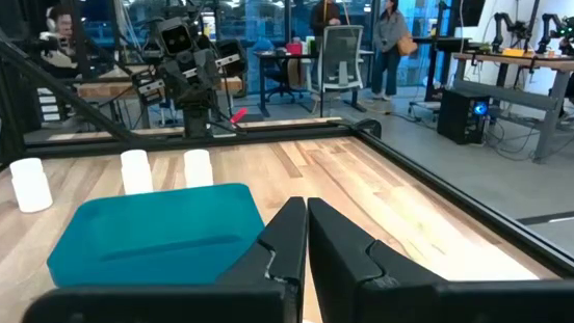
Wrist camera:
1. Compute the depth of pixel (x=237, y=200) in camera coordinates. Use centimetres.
Somewhere near 39.6 centimetres.
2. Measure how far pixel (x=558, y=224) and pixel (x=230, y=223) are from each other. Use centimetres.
The distance is about 237.1 centimetres.
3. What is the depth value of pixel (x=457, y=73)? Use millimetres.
3902 millimetres from the camera.
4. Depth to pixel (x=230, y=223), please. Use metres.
Roughly 0.424 metres from the viewpoint.
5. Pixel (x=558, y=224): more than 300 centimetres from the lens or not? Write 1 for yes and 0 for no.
0
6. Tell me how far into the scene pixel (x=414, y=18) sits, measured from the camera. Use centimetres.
Pixel (x=414, y=18) sits about 468.6 centimetres away.
